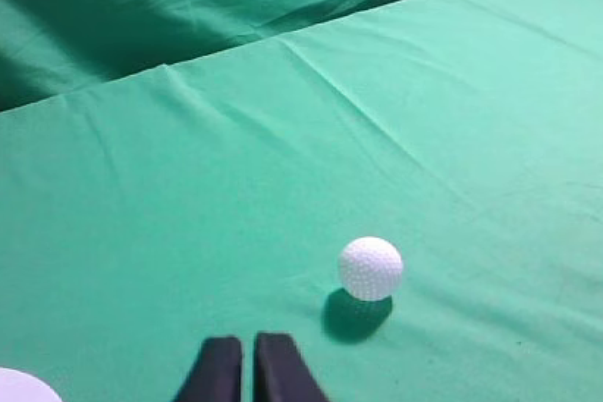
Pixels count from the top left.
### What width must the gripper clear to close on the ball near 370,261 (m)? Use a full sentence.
The breadth of the ball near 370,261 is about 0.04 meters.

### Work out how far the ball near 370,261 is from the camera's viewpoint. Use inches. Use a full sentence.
The ball near 370,261 has a depth from the camera of 17 inches.

